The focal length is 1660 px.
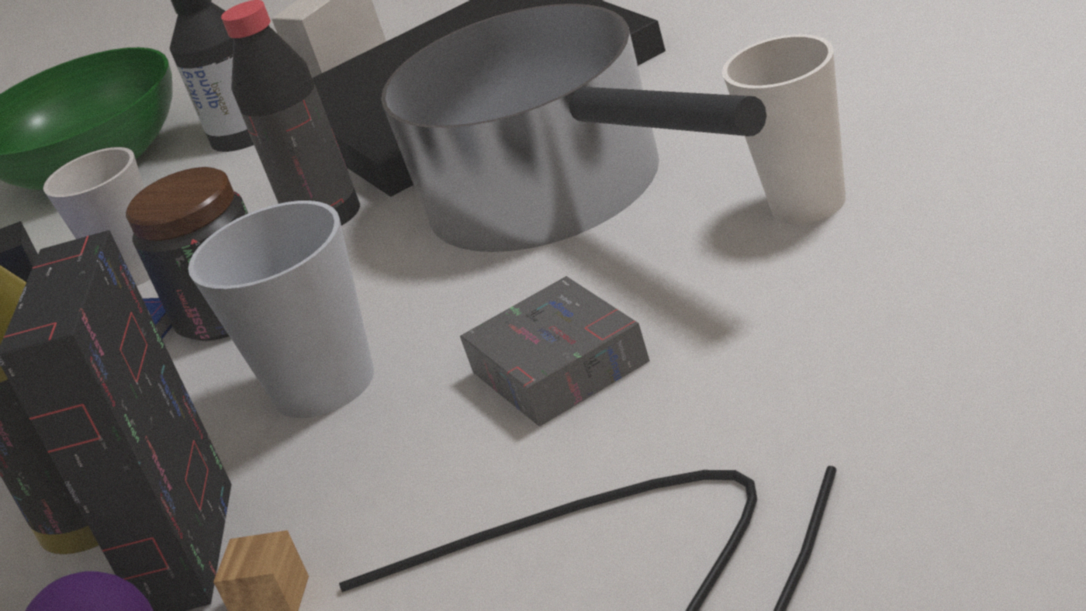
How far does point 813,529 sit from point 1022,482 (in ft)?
0.323

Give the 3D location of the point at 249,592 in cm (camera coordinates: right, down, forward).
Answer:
(-14.5, 14.2, 81.9)

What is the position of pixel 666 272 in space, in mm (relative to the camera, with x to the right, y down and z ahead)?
(75, -20, 1003)

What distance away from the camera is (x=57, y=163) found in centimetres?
129.7

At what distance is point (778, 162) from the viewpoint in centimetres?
98.2

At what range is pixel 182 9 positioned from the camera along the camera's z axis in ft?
4.224

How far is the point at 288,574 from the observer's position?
0.828 metres

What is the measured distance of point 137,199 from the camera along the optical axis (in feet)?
3.514

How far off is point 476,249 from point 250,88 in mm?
190

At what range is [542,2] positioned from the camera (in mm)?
1346

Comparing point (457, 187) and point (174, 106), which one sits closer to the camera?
point (457, 187)

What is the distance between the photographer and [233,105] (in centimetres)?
131.4

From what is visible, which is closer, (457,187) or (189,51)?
(457,187)

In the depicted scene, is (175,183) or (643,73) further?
(643,73)

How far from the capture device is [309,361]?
951 mm

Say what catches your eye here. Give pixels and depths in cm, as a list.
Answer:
- pot [548, 145]: 103.4 cm
- cup [793, 124]: 96.3 cm

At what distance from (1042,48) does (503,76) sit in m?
0.370

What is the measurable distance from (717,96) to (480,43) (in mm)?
305
